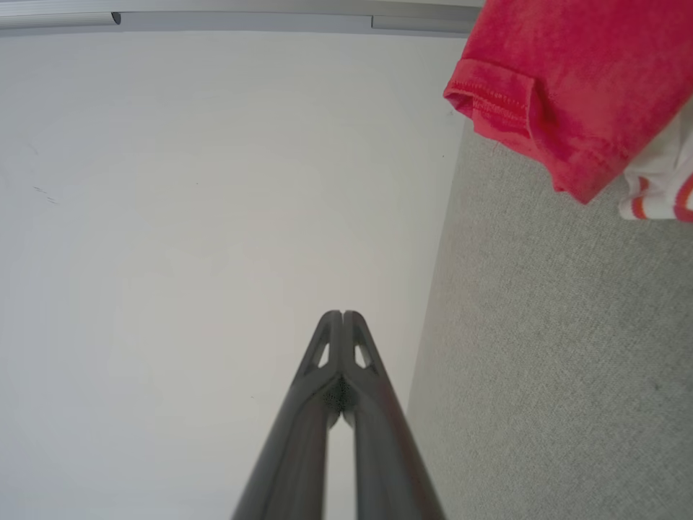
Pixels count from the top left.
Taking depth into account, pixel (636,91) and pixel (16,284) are 88.8cm apart.
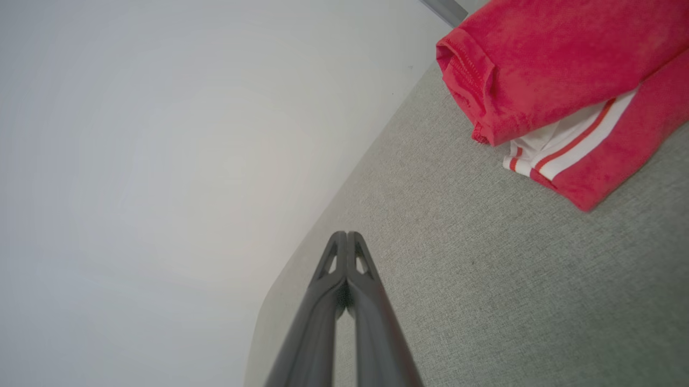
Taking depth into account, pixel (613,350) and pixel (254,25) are 63.3cm apart.
